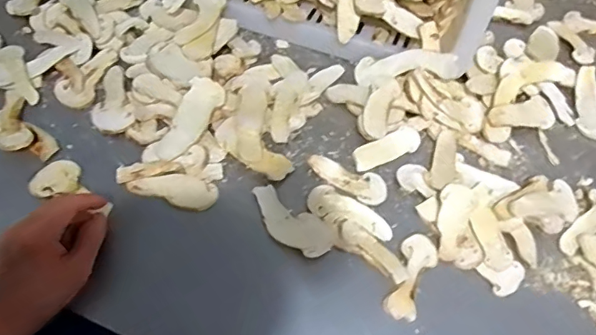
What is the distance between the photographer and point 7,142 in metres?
0.482

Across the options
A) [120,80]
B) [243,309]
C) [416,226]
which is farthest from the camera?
[120,80]

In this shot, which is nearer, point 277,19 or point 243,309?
point 243,309

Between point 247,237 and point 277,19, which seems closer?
point 247,237

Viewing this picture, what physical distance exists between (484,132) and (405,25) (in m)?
0.146

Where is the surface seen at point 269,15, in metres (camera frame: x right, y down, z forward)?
(-0.032, -0.172, 0.554)

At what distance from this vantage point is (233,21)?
1.887 feet

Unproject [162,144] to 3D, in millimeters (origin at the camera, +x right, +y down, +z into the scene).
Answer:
(-137, -24, 494)

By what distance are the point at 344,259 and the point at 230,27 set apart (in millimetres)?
300

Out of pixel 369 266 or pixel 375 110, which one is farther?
pixel 375 110

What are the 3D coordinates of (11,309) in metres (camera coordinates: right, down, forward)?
(-0.230, 0.114, 0.394)

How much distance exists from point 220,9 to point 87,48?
0.155m

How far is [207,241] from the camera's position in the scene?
46.2cm

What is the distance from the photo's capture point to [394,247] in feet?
1.529

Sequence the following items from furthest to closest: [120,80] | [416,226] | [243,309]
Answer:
[120,80] > [416,226] > [243,309]

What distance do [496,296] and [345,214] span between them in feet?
0.511

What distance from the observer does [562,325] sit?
0.435 metres

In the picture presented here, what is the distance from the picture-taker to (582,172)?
51.7 centimetres

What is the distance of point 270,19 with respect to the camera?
0.559 metres

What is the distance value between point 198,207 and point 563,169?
38.1cm

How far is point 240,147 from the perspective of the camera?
0.498m

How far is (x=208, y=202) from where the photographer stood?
47.8cm

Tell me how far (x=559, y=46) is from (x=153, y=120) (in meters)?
0.482
